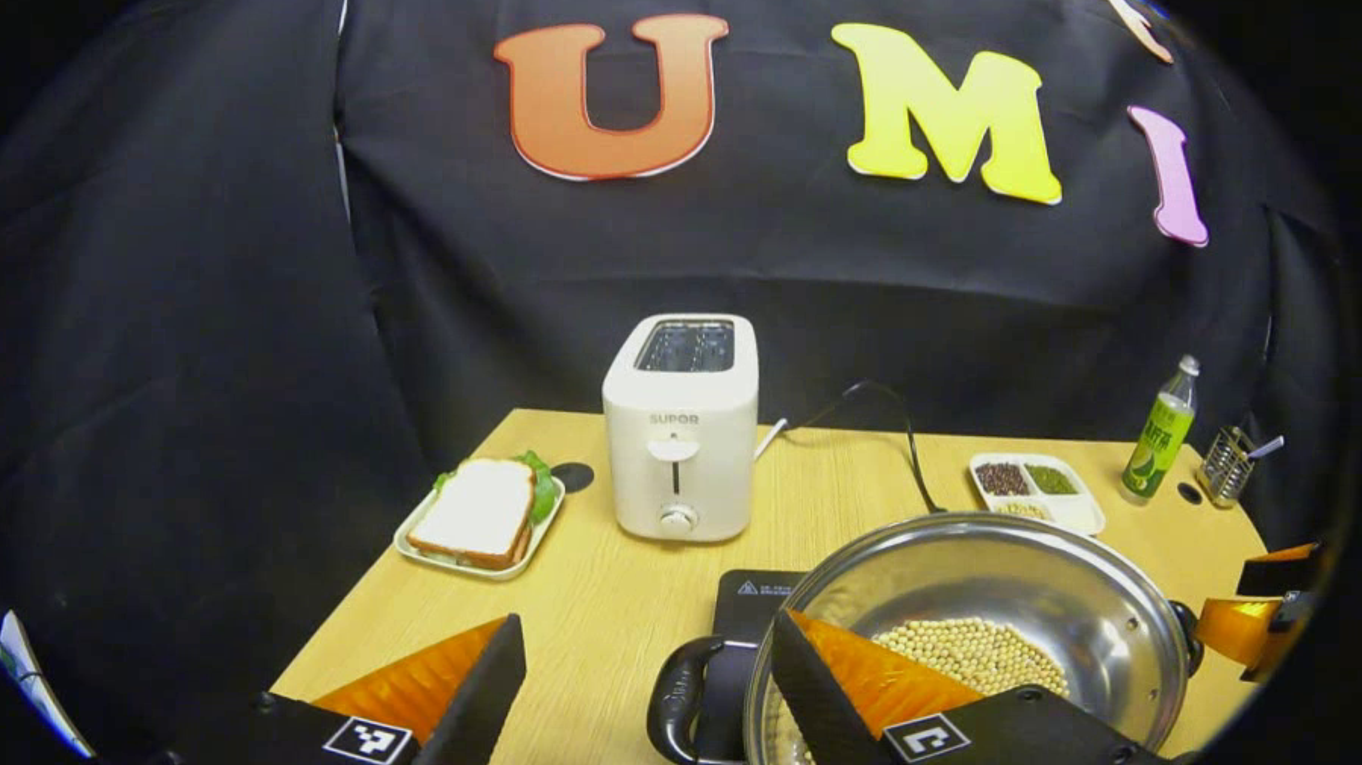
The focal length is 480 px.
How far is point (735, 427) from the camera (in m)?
0.328
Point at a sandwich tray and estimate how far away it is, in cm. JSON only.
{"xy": [479, 512], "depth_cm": 36.8}
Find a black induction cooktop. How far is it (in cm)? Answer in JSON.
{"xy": [752, 593], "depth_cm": 28.7}
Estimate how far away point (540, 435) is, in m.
0.550
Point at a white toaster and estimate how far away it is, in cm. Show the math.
Pixel: (679, 426)
Endpoints: (608, 428), (756, 428)
Size in pixels = 756 - 608 = 148 px
Real size ~ 10.3 cm
Depth = focal length * real size / size in pixels = 480 * 10.3 / 148 = 33.4 cm
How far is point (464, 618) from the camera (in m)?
0.308
